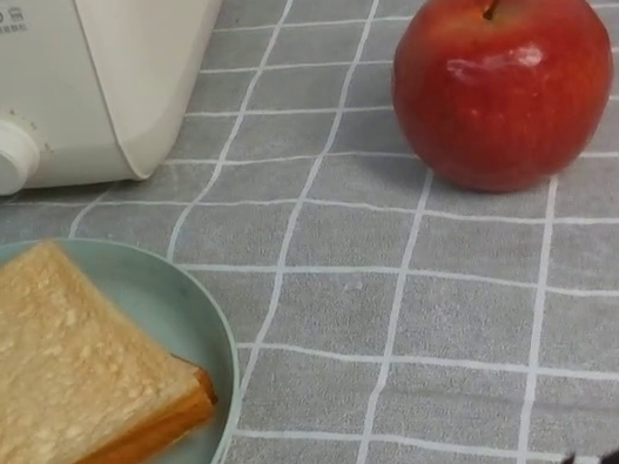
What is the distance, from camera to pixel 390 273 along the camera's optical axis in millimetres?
405

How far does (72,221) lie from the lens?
18.06 inches

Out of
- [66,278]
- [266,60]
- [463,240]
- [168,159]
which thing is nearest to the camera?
[66,278]

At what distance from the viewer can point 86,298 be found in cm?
37.6

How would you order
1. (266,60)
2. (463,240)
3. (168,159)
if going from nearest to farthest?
(463,240) < (168,159) < (266,60)

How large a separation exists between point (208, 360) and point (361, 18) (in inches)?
9.79

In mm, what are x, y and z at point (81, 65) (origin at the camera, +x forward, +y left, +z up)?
(417, 90, 66)

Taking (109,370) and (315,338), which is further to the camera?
(315,338)

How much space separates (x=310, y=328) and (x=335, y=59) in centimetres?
18.6

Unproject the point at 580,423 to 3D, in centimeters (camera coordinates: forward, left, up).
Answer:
(34.0, -8.3, -6.0)

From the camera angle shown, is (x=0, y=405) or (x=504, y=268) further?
(x=504, y=268)

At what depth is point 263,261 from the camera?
0.422 metres

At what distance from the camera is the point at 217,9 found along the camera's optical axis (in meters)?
0.548

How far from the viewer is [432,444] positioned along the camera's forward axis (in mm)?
344

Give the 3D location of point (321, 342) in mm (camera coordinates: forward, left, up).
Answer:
(392, -4, -41)

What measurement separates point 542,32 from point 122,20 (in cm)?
15.6

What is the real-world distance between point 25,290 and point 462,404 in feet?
0.530

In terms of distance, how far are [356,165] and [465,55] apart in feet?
0.270

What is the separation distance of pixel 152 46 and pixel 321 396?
6.61 inches

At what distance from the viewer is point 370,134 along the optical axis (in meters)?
0.484

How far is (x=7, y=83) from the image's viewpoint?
425 mm

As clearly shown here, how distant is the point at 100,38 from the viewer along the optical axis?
412 mm

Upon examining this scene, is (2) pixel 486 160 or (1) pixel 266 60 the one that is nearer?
(2) pixel 486 160
